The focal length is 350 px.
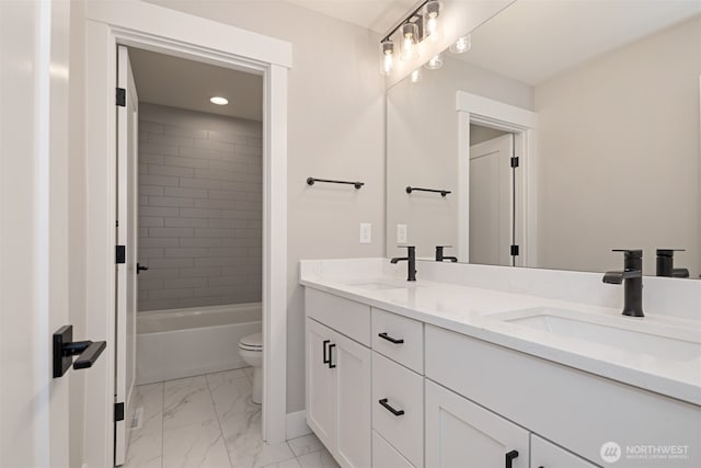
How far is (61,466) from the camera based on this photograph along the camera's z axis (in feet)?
2.14

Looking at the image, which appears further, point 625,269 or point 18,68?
point 625,269

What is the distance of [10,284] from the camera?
46cm

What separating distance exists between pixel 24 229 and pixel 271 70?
64.3 inches

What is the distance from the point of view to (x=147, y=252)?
3.39 metres

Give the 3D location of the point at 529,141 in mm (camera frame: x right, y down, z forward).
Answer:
(746, -383, 1446)

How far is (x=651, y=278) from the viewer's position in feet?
3.45

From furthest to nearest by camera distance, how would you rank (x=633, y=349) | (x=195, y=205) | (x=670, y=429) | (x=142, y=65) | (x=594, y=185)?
(x=195, y=205) → (x=142, y=65) → (x=594, y=185) → (x=633, y=349) → (x=670, y=429)

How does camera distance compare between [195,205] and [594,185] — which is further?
[195,205]

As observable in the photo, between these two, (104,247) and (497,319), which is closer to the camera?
(497,319)

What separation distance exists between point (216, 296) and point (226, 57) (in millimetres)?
2595

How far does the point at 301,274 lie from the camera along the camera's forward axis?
1946 millimetres

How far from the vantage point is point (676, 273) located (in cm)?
101

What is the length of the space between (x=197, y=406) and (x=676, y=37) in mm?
2889

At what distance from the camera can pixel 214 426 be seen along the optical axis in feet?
6.62

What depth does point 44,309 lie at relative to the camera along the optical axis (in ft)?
1.83

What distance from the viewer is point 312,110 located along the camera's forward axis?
2.00m

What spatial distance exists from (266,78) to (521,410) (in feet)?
6.17

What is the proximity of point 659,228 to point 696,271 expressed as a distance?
15cm

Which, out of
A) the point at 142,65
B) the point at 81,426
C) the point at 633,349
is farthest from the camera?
the point at 142,65

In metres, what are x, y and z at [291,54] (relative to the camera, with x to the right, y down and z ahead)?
(-0.33, -1.00, 1.93)

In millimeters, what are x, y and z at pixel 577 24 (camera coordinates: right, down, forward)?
(831, -765, 1270)

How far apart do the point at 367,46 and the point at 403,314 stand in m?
1.79
